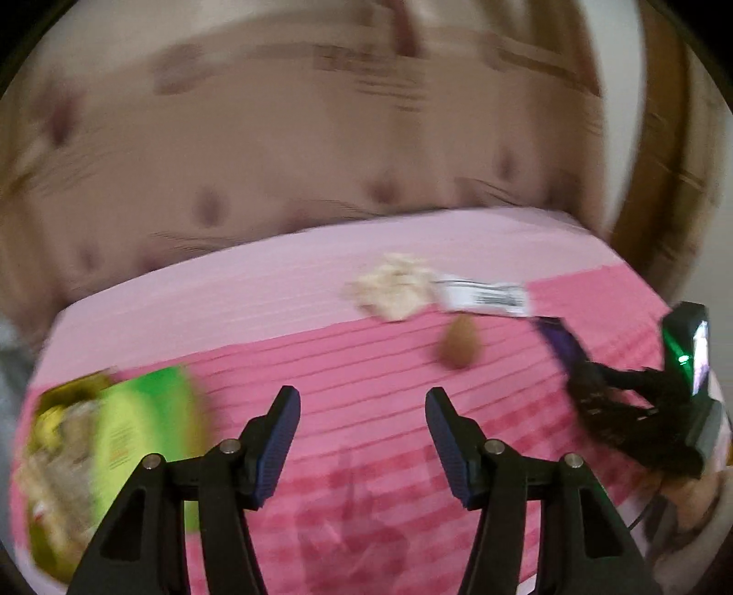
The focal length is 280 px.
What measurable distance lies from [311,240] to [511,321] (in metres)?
0.30

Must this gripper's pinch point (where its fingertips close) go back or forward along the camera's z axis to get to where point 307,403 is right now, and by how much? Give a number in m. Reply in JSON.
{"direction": "forward", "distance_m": 0.096}

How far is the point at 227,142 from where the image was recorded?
305 millimetres

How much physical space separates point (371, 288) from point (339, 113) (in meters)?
0.26

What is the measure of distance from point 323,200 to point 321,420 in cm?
33.0

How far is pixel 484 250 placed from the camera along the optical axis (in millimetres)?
383

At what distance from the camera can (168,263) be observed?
1.324 ft

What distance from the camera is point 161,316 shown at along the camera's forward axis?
0.31 meters

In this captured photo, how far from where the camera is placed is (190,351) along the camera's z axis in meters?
0.27

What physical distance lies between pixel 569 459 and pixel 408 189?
434 mm

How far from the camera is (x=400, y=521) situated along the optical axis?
15.5cm

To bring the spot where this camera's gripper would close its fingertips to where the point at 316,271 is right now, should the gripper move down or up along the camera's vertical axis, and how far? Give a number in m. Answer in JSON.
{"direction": "up", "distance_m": 0.090}

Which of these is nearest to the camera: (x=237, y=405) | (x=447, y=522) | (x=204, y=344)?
(x=447, y=522)

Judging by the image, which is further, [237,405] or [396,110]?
[396,110]

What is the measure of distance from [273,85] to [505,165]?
0.42 m

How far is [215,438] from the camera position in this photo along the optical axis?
0.20m

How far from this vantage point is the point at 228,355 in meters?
0.26

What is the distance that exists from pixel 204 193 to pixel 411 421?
40.9 centimetres

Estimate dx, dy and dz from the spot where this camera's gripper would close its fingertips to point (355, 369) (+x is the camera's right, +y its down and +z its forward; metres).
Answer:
(-0.005, 0.014, 0.120)

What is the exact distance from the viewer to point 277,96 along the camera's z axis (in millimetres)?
279

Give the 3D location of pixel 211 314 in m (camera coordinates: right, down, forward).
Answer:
(-0.183, 0.000, 0.309)

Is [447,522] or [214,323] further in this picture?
[214,323]

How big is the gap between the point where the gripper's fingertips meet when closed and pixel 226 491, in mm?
84

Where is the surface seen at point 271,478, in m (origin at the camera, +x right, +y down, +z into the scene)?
(-0.028, 0.050, 0.073)

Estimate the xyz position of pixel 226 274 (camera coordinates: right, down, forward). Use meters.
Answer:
(-0.192, -0.057, 0.365)

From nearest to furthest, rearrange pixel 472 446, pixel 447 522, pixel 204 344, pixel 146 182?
pixel 472 446
pixel 447 522
pixel 204 344
pixel 146 182
